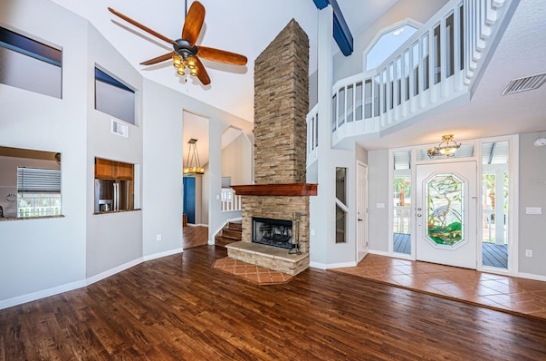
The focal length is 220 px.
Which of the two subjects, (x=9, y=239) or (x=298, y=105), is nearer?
(x=9, y=239)

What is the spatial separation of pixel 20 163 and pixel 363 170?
6357 millimetres

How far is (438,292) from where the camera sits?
123 inches

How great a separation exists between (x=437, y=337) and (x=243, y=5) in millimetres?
5731

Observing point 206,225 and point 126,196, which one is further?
point 206,225

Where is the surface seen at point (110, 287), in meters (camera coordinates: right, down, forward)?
(-2.46, 1.62, 3.24)

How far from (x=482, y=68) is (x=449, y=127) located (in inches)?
65.4

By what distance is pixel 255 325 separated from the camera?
7.73ft

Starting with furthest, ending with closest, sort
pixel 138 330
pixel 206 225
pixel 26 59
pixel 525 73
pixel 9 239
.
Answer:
pixel 206 225
pixel 26 59
pixel 9 239
pixel 138 330
pixel 525 73

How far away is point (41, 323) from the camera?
239 centimetres

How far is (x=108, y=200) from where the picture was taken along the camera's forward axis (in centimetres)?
431

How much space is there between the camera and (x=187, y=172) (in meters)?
7.37

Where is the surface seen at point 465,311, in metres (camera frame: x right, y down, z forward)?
(2.36, 1.60, 2.66)

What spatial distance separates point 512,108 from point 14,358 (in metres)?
5.83

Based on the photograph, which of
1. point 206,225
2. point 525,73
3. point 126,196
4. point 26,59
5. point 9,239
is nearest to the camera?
point 525,73

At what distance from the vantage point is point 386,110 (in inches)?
150

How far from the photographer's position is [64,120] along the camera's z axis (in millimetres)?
3148

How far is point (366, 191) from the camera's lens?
5001 millimetres

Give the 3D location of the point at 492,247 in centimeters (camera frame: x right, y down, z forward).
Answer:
(482, 147, 479)

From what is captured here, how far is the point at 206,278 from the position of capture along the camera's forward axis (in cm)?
359

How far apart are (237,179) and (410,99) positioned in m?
6.01

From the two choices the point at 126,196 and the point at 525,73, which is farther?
the point at 126,196

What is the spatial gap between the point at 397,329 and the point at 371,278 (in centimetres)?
137
